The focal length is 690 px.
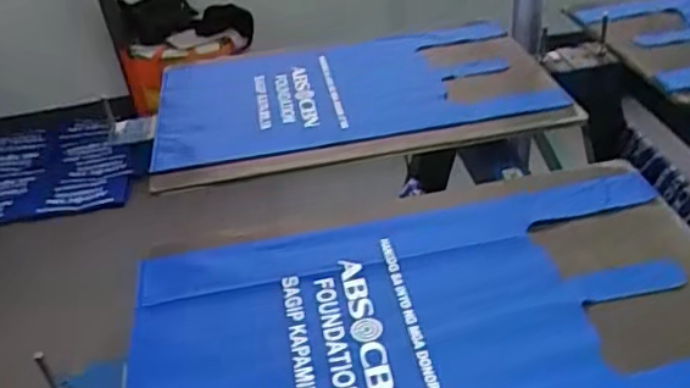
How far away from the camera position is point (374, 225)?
0.796m

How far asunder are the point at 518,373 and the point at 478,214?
22.6cm

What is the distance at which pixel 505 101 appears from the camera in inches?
40.35

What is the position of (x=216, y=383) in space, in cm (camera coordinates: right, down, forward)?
(-12.0, 17.6, 64.3)

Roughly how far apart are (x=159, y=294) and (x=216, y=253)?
0.256 ft

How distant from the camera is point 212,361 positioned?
2.194 ft

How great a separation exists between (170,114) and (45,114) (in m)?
1.722

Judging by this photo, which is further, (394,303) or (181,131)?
(181,131)

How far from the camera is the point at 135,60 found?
238.6cm

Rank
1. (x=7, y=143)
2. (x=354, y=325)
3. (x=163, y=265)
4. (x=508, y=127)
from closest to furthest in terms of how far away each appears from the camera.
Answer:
(x=354, y=325), (x=163, y=265), (x=508, y=127), (x=7, y=143)

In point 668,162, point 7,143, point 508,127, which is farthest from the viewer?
point 7,143

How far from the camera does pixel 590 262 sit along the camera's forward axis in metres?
0.715

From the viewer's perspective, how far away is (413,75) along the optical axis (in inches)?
43.01

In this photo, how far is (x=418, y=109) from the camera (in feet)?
3.333

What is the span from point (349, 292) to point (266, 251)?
0.381 feet

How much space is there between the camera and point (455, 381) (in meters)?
0.617

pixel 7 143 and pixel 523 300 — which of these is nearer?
pixel 523 300

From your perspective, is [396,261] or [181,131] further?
[181,131]

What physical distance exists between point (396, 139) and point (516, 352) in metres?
0.398

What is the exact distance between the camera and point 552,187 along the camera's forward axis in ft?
2.732

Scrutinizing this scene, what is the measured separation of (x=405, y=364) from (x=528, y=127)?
467 mm

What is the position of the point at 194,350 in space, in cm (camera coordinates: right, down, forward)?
(-14.8, 15.4, 68.1)

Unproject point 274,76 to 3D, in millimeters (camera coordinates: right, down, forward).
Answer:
(-117, -197, 1159)
